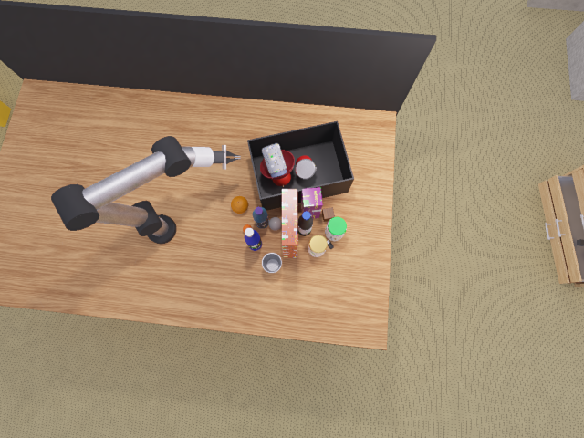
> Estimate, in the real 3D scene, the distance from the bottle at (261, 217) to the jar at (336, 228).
0.30 m
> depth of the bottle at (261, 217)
1.45 m
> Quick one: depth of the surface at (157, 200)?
1.62 m
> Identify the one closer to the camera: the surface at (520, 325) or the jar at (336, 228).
the jar at (336, 228)
